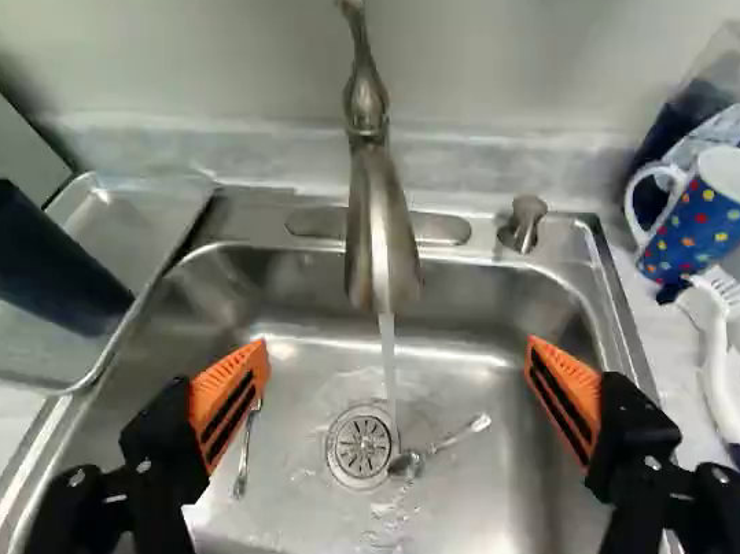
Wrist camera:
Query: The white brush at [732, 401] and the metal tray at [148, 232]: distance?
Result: about 71.9 centimetres
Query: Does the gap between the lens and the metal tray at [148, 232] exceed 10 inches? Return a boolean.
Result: true
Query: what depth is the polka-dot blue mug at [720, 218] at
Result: about 27.9 centimetres
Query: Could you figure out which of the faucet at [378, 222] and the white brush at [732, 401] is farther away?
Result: the white brush
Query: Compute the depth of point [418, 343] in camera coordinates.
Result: about 56.5 centimetres
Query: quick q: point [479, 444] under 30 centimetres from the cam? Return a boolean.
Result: false
